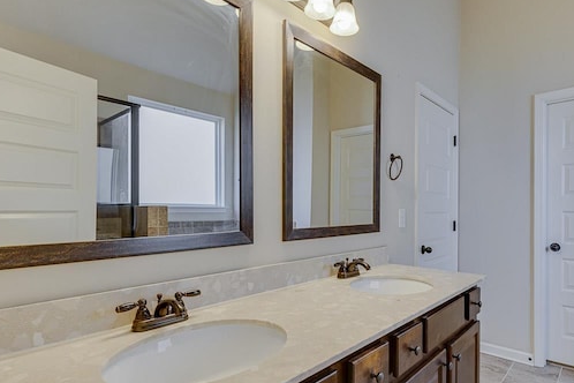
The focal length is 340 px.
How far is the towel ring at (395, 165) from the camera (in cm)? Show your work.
Edge pixels: (397, 154), (393, 181)
Actual span: about 16.7 cm
Span in pixels = sqrt((397 - 393)^2 + (181 - 154)^2) = 27 px
Depth = focal length * actual span / span in pixels = 340 * 16.7 / 27 = 210.3 cm
